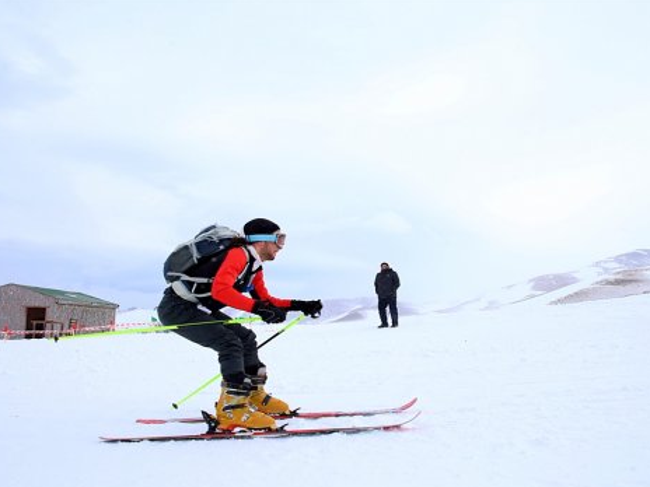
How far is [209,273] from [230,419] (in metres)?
1.31

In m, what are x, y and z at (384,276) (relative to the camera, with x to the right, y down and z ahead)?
(1.92, 1.06, 17.63)

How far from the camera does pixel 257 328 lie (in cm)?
2092

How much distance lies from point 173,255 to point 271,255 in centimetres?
91

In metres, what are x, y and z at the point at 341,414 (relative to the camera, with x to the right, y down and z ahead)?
(0.16, 1.65, 5.30)

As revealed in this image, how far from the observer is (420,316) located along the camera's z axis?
2030 centimetres

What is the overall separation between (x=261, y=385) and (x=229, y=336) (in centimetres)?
74

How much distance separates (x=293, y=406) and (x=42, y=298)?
2913 cm

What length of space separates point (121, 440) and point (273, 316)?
157cm

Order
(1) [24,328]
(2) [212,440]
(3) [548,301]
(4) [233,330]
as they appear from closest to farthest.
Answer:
(2) [212,440] < (4) [233,330] < (3) [548,301] < (1) [24,328]

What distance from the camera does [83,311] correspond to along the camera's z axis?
111ft

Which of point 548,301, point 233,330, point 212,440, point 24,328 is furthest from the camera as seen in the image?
point 24,328

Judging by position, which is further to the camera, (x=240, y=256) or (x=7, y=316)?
(x=7, y=316)

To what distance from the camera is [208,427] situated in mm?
5166

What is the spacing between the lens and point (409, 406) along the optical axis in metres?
5.39

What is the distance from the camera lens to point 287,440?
14.8ft

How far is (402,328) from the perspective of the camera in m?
16.1

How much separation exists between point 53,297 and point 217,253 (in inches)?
1171

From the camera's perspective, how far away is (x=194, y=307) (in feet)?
17.7

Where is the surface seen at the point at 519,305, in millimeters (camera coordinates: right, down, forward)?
(7600, 2449, 21055)

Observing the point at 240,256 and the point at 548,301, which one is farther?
the point at 548,301

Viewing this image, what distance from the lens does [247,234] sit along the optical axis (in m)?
5.47

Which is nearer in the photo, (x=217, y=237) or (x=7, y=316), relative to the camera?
(x=217, y=237)
